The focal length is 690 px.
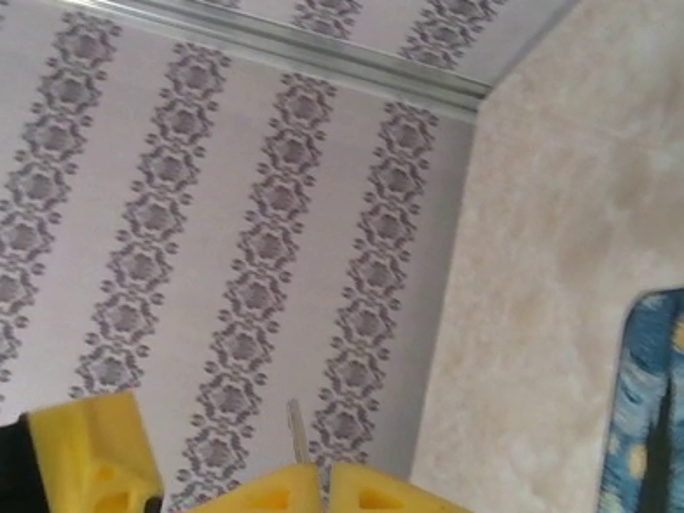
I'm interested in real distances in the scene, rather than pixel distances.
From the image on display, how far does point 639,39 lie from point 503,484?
0.33 metres

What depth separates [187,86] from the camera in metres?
0.82

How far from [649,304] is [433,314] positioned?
0.57 m

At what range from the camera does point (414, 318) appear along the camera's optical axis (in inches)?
32.07

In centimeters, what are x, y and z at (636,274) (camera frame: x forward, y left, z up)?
(40.4, -17.1, -1.1)

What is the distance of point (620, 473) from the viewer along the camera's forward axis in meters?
0.25

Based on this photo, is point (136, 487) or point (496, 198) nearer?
point (136, 487)

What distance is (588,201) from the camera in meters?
0.48

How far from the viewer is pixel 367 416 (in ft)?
2.60

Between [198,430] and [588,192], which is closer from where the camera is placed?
[588,192]

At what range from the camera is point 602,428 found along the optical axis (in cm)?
39.8

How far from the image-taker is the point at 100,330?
29.82 inches

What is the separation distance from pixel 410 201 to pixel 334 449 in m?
0.31

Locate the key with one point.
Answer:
(297, 426)

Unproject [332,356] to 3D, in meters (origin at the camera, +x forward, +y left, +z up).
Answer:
(0.798, 0.011, -0.116)

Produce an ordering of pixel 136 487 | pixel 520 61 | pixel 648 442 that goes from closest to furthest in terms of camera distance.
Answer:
pixel 136 487 → pixel 648 442 → pixel 520 61

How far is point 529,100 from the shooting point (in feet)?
2.14

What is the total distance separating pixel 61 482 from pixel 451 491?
1.510 ft
